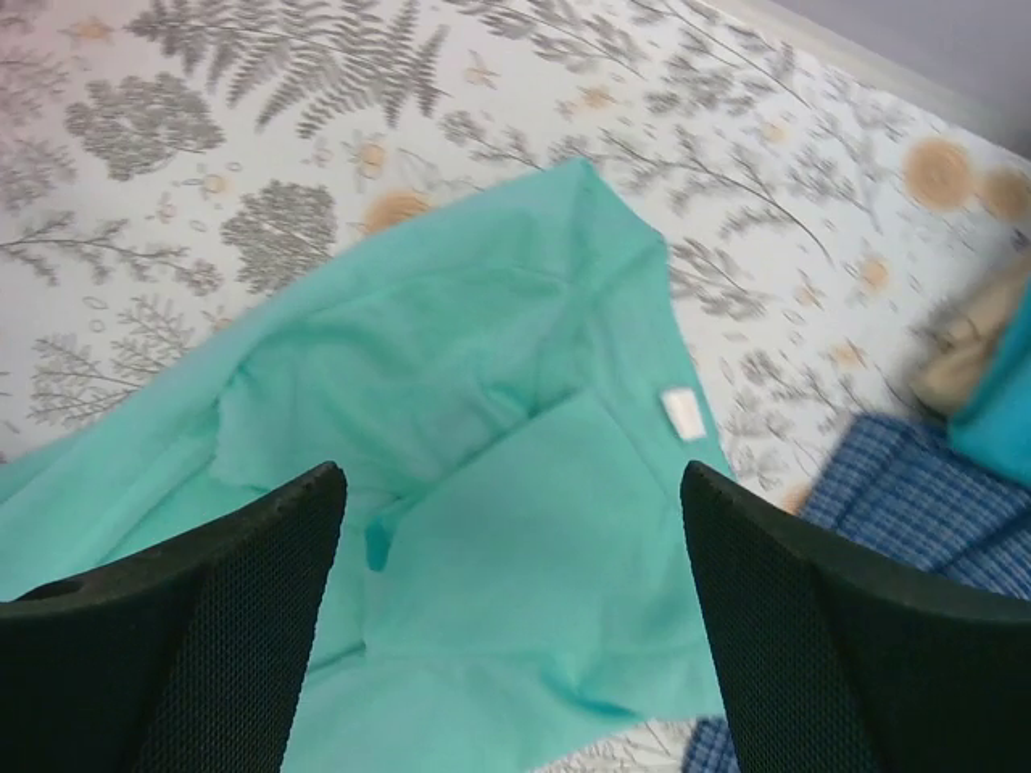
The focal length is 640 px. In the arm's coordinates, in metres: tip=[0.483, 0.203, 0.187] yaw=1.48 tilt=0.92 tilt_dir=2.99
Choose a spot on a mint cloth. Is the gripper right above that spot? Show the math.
Mint cloth: at (480, 358)
Spot straight below the gripper: (491, 448)
Offset right in the image ≈ -0.005 m
Offset up in the image ≈ 0.046 m
Image right, in the arm's axes = (cos(yaw), sin(yaw)) = (cos(1.48), sin(1.48)) = (0.091, 0.996)
Image up, in the arm's axes = (-sin(yaw), cos(yaw)) = (-0.996, 0.091)
Move = offset right × image right + offset up × image up = -0.005 × (0.091, 0.996) + 0.046 × (-0.996, 0.091) = (-0.046, -0.001) m
New position = tip + move = (0.483, 0.203) + (-0.046, -0.001) = (0.437, 0.202) m
Length of the move = √((-0.046)² + (-0.001)²) = 0.046 m
Lined up (within 0.02 m)? 0.046 ≥ 0.02, so no
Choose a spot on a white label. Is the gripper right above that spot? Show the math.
White label: at (679, 401)
Spot straight below the gripper: (491, 448)
Offset right in the image ≈ 0.098 m
Offset up in the image ≈ 0.023 m
Image right, in the arm's axes = (cos(yaw), sin(yaw)) = (cos(1.48), sin(1.48)) = (0.091, 0.996)
Image up, in the arm's axes = (-sin(yaw), cos(yaw)) = (-0.996, 0.091)
Move = offset right × image right + offset up × image up = 0.098 × (0.091, 0.996) + 0.023 × (-0.996, 0.091) = (-0.014, 0.100) m
New position = tip + move = (0.483, 0.203) + (-0.014, 0.100) = (0.469, 0.303) m
Length of the move = √((-0.014)² + 0.100²) = 0.101 m
Lined up (within 0.02 m)? 0.101 ≥ 0.02, so no
